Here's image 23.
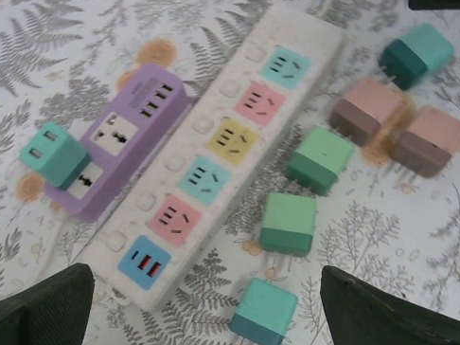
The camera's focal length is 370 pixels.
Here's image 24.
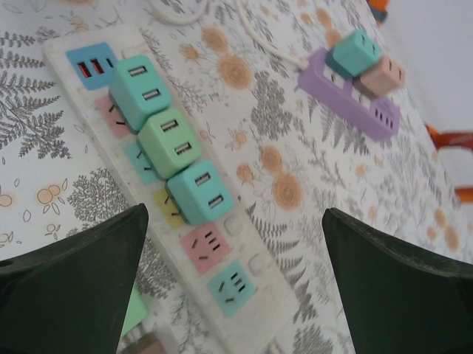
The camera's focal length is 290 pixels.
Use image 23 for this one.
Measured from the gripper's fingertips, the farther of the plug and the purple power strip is the purple power strip.
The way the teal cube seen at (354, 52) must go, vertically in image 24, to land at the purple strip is down.
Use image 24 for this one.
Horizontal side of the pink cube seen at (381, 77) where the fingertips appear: left
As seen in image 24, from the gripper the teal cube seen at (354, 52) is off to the right.
